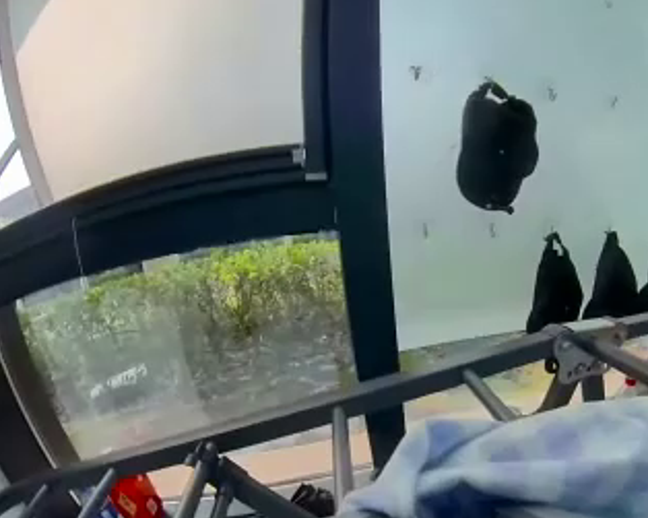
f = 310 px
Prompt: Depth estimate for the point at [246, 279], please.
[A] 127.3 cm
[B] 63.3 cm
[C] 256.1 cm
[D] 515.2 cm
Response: B

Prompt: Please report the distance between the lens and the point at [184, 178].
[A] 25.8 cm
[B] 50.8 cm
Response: B

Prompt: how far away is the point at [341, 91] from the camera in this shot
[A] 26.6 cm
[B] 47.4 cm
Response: B

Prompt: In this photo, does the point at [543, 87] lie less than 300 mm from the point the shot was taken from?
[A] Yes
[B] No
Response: B

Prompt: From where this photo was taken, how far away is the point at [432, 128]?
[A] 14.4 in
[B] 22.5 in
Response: B

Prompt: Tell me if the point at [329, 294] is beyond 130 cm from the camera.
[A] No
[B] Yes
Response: A

